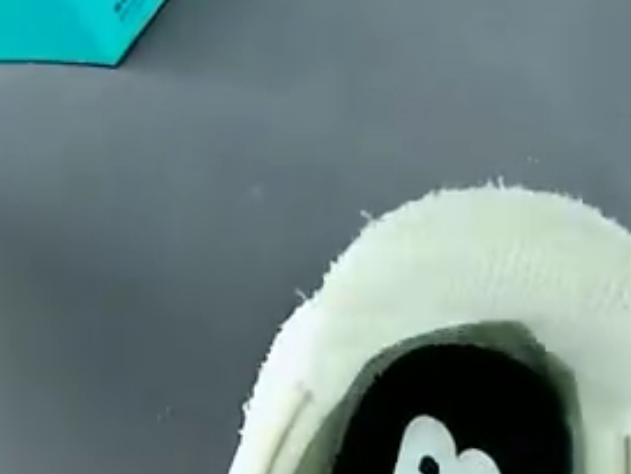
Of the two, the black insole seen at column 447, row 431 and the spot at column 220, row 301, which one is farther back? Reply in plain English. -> Out of the black insole seen at column 447, row 431 and the spot at column 220, row 301, the one further from the camera is the spot at column 220, row 301.
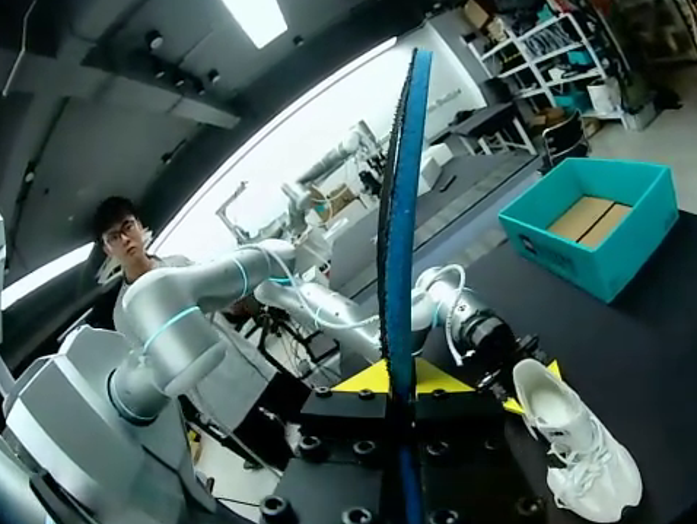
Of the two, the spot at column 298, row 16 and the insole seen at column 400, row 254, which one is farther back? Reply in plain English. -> Out of the spot at column 298, row 16 and the insole seen at column 400, row 254, the one further from the camera is the spot at column 298, row 16.
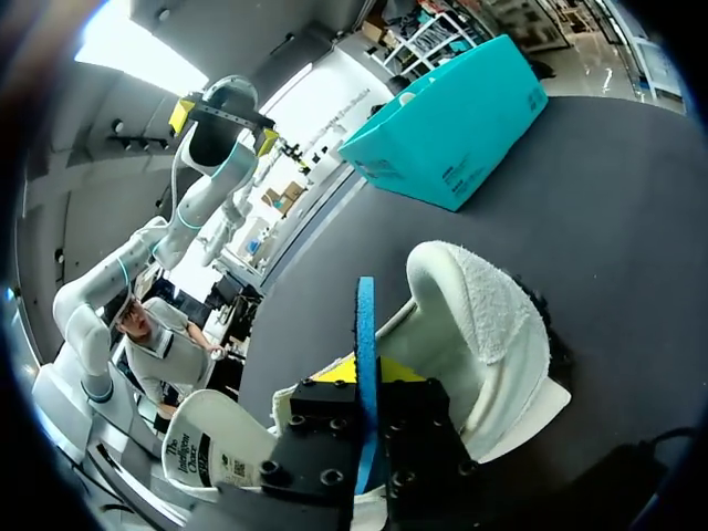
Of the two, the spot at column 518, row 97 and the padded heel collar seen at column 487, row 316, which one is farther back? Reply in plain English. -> Out of the spot at column 518, row 97 and the padded heel collar seen at column 487, row 316, the one further from the camera is the spot at column 518, row 97.
